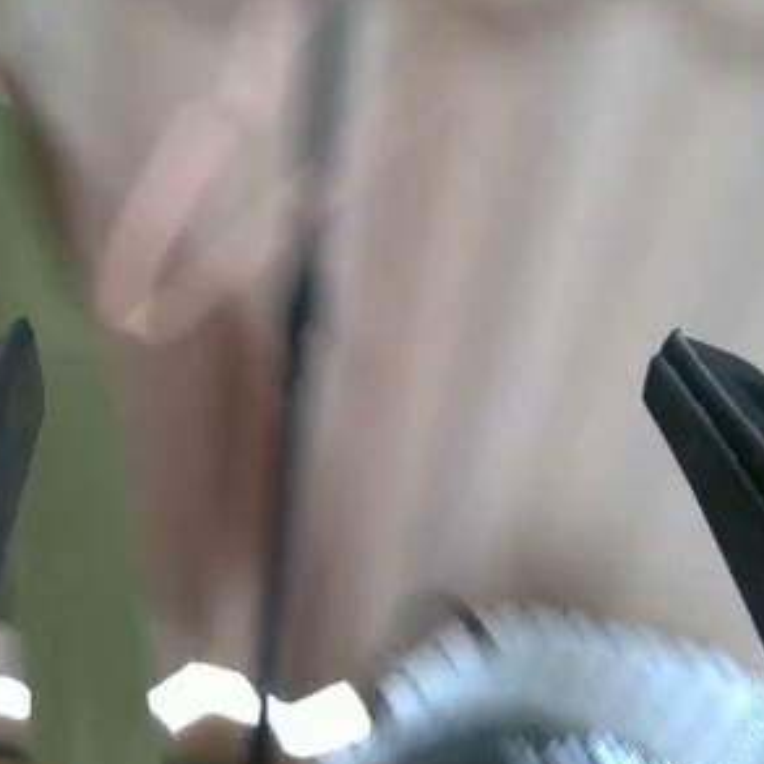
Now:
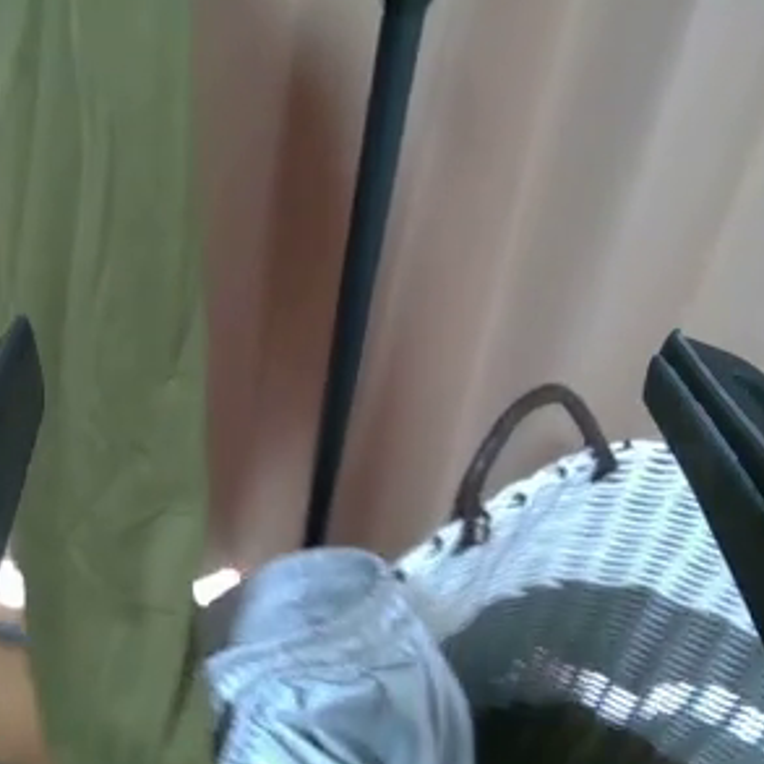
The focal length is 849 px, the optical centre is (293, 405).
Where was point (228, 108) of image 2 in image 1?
[166, 358]
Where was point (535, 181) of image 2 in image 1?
[414, 410]
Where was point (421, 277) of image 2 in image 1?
[332, 473]
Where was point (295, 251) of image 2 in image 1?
[230, 451]
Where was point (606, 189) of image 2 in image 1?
[470, 413]
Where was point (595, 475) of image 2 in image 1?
[471, 639]
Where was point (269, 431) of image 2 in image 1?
[221, 572]
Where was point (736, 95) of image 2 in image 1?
[561, 352]
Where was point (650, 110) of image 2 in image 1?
[497, 363]
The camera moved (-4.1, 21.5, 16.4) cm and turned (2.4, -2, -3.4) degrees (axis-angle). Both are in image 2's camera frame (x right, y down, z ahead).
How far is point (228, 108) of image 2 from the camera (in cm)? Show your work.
Match in image 1: (166, 358)
Lens distortion: small
Corrected for the turn = (166, 358) rotated by (-2.4, 2, 3.4) degrees = (198, 387)
Parallax in y = 387 - 108 = 279 px
Pixels from centre = 387 - 405 = -18 px
Depth = (focal length * move down - pixels from centre * move ahead) / parallax = (849 * 21.5 - (-18) * 16.4) / 279 = (18253.5 - (-295.2)) / 279 = 18548.7 / 279 = 66.5 cm
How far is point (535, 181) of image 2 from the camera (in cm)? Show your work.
Match in image 1: (414, 410)
Lens distortion: small
Corrected for the turn = (414, 410) rotated by (-2.4, 2, 3.4) degrees = (443, 454)
Parallax in y = 454 - 181 = 273 px
Pixels from centre = 454 - 405 = 49 px
Depth = (focal length * move down - pixels from centre * move ahead) / parallax = (849 * 21.5 - 49 * 16.4) / 273 = (18253.5 - 803.6) / 273 = 17449.9 / 273 = 63.9 cm
